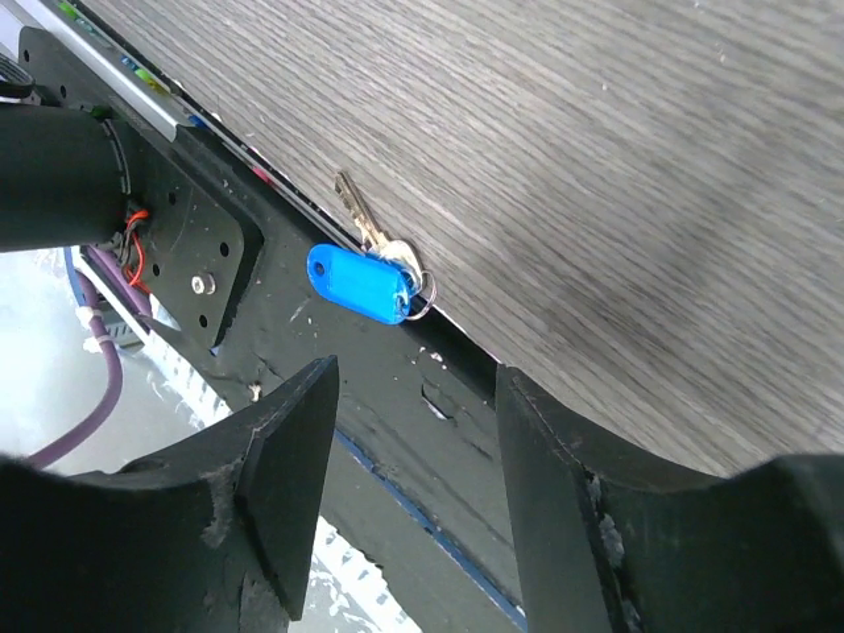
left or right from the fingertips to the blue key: left
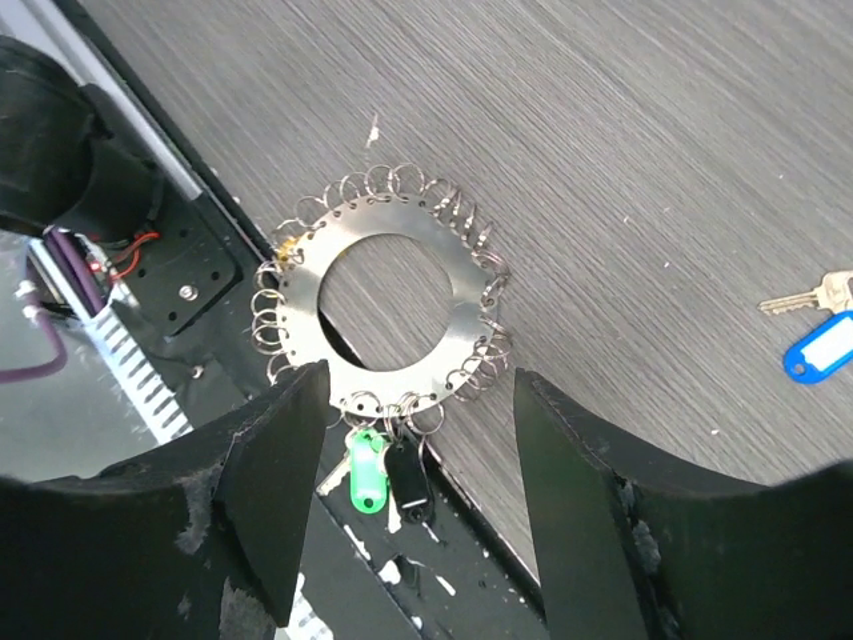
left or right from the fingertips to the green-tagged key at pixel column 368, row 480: left
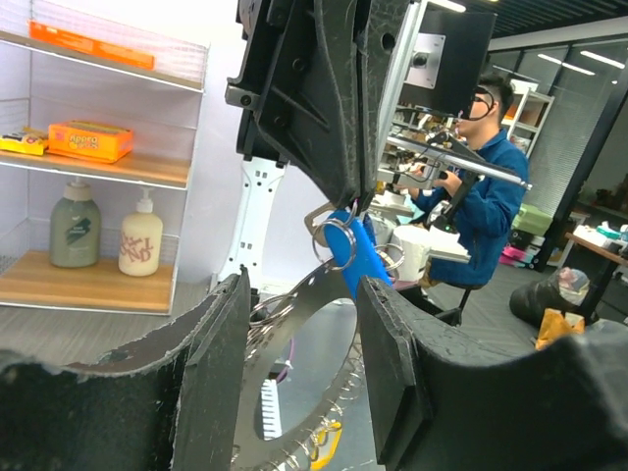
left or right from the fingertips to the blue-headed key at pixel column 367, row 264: right
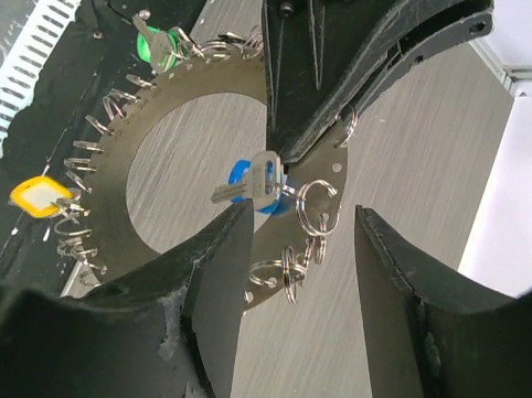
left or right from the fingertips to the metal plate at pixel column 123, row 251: left
